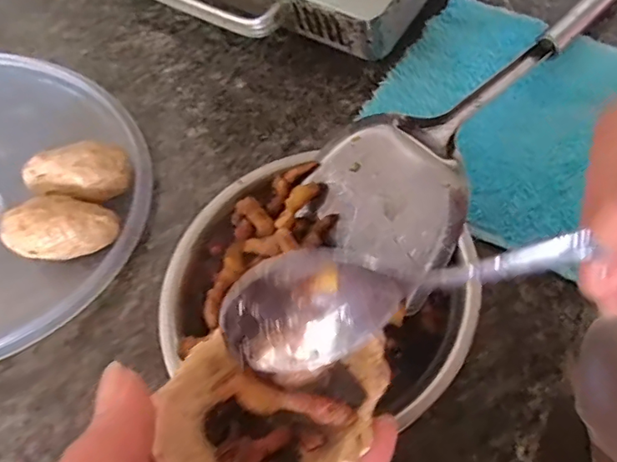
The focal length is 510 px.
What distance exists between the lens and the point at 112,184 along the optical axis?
336mm

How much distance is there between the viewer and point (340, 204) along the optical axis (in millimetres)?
267

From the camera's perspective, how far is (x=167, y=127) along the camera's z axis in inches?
14.74

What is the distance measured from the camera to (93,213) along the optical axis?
321 mm

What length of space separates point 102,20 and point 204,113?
0.142 m

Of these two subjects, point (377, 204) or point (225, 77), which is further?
point (225, 77)

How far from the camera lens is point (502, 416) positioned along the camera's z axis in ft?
0.805

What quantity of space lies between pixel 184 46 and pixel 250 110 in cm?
8.8

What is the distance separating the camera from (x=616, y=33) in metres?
0.322

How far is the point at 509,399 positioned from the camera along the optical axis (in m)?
0.247

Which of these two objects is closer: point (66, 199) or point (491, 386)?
point (491, 386)

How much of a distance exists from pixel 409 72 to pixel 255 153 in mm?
119

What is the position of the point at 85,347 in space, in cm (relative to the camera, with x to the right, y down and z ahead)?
(-12.2, 6.5, 31.9)

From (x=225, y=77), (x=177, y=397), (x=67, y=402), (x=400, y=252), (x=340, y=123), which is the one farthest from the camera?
(x=225, y=77)

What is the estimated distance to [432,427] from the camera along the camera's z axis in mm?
250

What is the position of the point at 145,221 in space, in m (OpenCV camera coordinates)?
(-0.098, -0.007, 0.343)

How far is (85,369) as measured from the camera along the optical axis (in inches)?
12.27

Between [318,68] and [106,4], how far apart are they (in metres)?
0.201

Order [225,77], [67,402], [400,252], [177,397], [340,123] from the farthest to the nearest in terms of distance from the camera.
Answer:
[225,77], [340,123], [67,402], [400,252], [177,397]

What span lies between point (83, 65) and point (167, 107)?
0.083 m

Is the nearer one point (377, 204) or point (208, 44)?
point (377, 204)

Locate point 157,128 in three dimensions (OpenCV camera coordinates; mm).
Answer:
(-101, -72, 375)

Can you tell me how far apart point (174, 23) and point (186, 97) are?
78 millimetres
